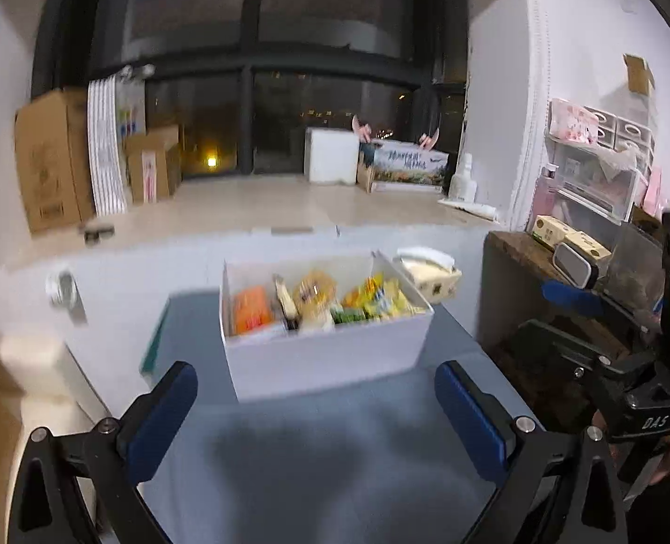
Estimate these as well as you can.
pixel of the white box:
(324, 358)
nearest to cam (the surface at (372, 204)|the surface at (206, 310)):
The surface at (206, 310)
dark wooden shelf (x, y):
(525, 255)
